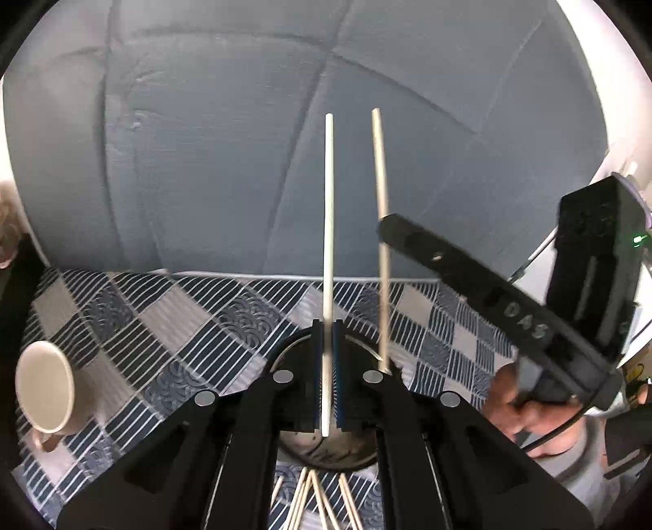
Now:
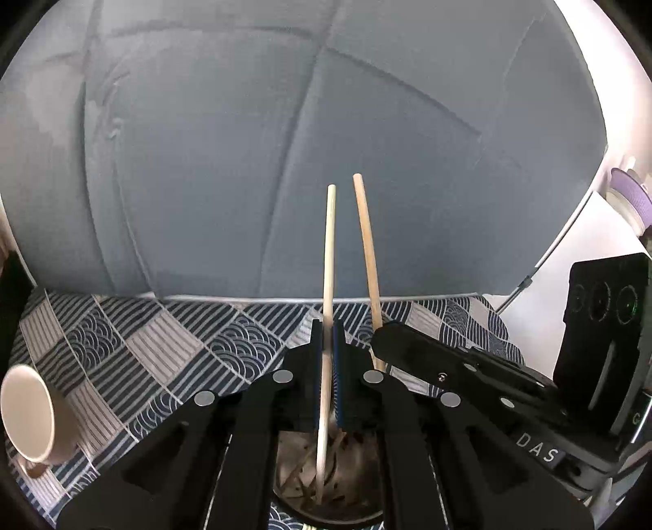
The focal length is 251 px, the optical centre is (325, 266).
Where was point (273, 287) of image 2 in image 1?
[276, 265]
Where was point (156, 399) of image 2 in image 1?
[166, 367]
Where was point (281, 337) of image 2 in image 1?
[283, 310]
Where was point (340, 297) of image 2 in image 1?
[338, 276]
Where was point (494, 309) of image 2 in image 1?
hidden
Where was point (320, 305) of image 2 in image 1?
[320, 284]
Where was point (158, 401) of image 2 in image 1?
[168, 368]
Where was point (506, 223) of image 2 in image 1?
[500, 216]
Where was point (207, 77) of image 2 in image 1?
[224, 76]
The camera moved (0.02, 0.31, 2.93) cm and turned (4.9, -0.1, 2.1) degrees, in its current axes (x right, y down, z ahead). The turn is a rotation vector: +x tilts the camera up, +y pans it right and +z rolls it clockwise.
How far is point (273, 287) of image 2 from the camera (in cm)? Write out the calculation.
Same point in image 1: (276, 265)
Lens distortion: small
Without the rotation = (276, 265) rotated by (-4.9, 0.1, -2.1) degrees = (277, 288)
Shift in x = 277 - 273 = 4 px, too small to triangulate
Depth ~ 33.4 cm
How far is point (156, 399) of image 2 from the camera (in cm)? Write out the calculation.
Same point in image 1: (166, 367)
Lens distortion: too large to triangulate
Depth ~ 19.9 cm
